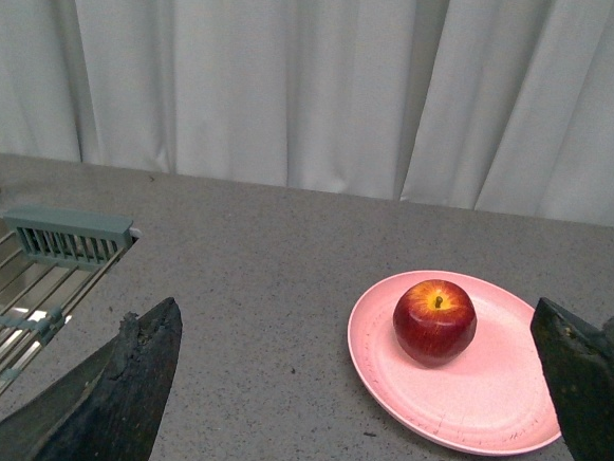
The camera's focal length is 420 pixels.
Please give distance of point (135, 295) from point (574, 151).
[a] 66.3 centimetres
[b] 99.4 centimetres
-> a
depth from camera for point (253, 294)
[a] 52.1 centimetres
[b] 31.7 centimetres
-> a
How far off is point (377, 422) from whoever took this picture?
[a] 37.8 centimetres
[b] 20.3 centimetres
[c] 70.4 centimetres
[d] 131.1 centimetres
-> a
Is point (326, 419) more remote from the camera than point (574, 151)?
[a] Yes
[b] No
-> b
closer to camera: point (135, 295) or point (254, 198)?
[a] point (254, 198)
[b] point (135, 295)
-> b
